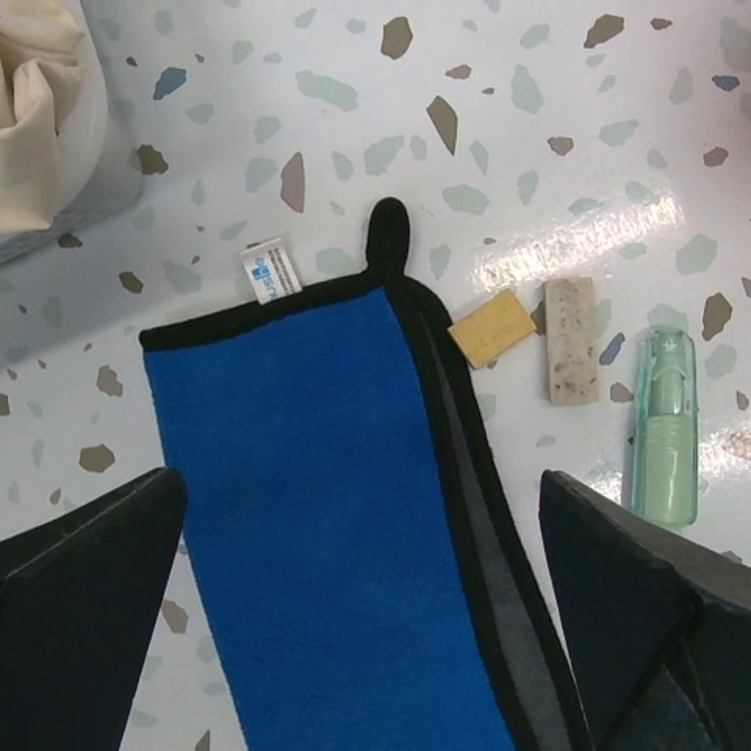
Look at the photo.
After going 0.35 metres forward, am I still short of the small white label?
nope
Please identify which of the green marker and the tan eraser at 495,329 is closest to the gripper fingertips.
the tan eraser
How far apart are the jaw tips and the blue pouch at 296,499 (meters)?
0.140 metres
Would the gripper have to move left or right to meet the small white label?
left
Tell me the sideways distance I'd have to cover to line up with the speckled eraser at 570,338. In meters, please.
right 0.085 metres
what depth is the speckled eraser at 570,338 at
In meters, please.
0.262 metres
